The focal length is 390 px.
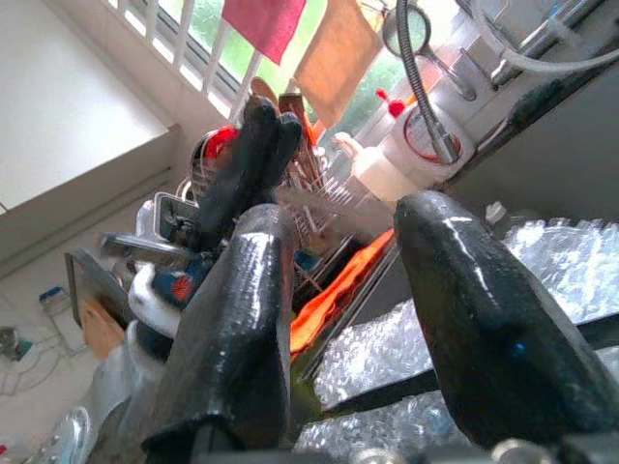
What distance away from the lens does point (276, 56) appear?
29.23 inches

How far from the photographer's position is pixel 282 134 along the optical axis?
209 mm

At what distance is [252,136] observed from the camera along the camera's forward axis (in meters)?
0.20

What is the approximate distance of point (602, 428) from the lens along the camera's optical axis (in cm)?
5.3

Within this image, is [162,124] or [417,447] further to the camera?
[162,124]

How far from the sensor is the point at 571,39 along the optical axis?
1.425 feet

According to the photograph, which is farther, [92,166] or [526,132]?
[92,166]

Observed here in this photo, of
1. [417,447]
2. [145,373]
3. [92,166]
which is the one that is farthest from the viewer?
[92,166]

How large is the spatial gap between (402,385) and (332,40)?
0.65 m

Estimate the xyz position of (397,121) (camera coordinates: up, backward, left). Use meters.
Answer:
(0.174, -0.646, -0.148)

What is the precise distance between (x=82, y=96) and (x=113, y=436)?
89.6cm

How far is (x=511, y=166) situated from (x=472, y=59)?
0.16m

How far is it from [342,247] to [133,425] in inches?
25.24

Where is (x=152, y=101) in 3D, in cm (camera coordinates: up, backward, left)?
(30.4, -95.3, 38.8)

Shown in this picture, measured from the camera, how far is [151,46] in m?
0.89

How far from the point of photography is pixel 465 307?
0.202 ft

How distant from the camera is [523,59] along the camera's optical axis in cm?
47.7

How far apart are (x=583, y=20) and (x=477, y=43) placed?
12.3 cm

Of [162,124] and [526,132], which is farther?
[162,124]

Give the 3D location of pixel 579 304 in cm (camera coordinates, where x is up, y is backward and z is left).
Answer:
(-2.4, -11.6, -8.2)

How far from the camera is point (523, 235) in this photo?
168 mm

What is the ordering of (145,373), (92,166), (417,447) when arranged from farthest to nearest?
(92,166)
(145,373)
(417,447)

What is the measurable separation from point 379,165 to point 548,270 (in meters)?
0.61
